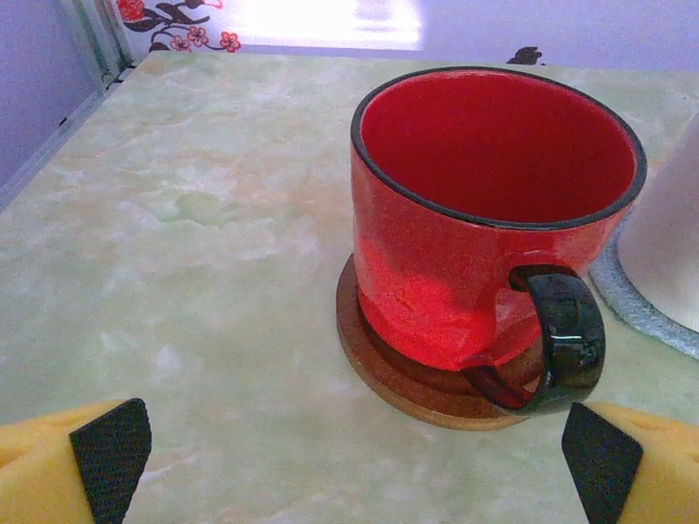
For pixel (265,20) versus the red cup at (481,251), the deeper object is pixel (265,20).
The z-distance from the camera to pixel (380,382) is seven inches.
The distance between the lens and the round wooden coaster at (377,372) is seven inches.
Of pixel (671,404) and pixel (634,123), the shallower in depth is pixel (671,404).
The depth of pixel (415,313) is six inches.
